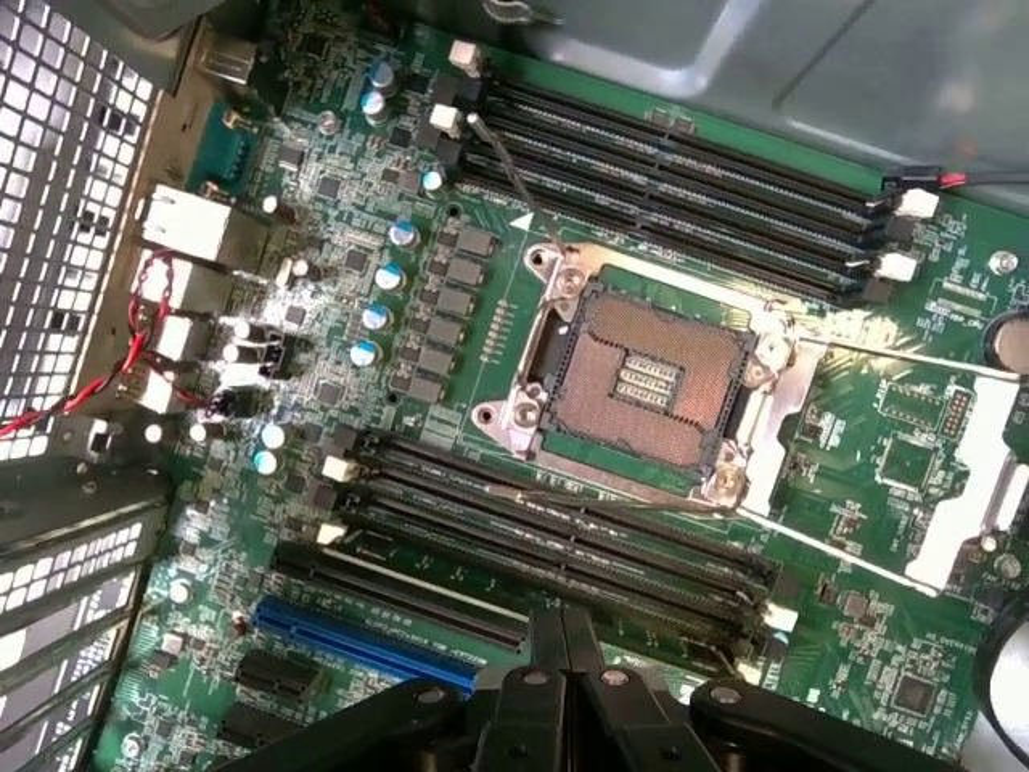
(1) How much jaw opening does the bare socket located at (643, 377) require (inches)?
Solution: 2.2 inches
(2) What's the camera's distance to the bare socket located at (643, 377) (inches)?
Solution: 8.4 inches
